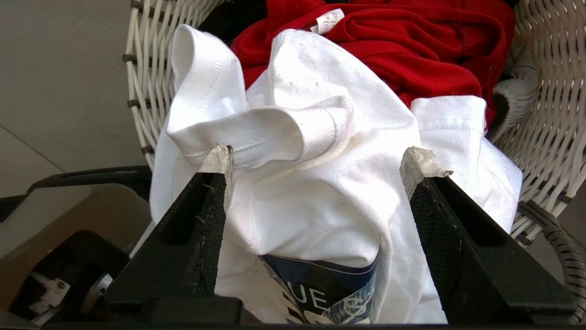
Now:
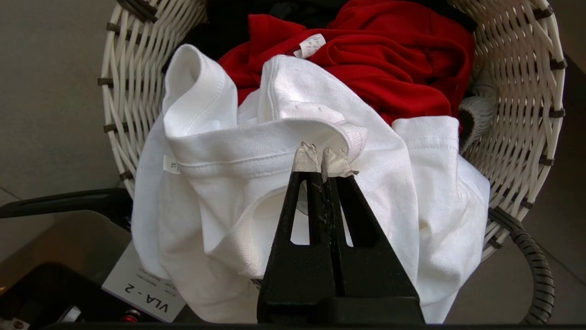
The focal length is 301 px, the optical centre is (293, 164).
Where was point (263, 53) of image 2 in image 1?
[278, 29]
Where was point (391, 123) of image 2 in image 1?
[410, 102]
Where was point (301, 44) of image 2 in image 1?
[318, 19]
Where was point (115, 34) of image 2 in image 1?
[138, 11]
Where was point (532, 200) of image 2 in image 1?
[571, 195]
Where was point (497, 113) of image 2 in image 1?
[539, 98]
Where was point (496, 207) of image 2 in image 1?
[529, 201]
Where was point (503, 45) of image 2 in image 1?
[550, 20]
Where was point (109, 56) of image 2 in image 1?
[133, 33]
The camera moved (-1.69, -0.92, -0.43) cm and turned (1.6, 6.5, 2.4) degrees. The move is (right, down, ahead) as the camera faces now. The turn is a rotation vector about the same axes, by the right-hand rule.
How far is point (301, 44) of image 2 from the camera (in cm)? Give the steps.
In image 1: (318, 19)
Lens distortion: small
Corrected for the turn = (318, 19) rotated by (-1.6, -6.5, -2.4) degrees = (278, 29)
Disparity in x = 278 - 301 = -23 px
Pixels from centre = 278 - 293 = -15 px
Depth = (focal length × move right - pixels from centre × move ahead) / disparity = (301 × (-1.69) - (-15) × (-0.43)) / (-23) = (-508.69 - 6.45) / (-23) = -515.14 / (-23) = 22.4 cm
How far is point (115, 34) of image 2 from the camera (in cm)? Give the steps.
In image 1: (138, 11)
Lens distortion: small
Corrected for the turn = (138, 11) rotated by (-1.6, -6.5, -2.4) degrees = (88, 19)
Disparity in x = 88 - 115 = -27 px
Pixels from centre = 88 - 293 = -205 px
Depth = (focal length × move right - pixels from centre × move ahead) / disparity = (301 × (-1.69) - (-205) × (-0.43)) / (-27) = (-508.69 - 88.15) / (-27) = -596.84 / (-27) = 22.1 cm
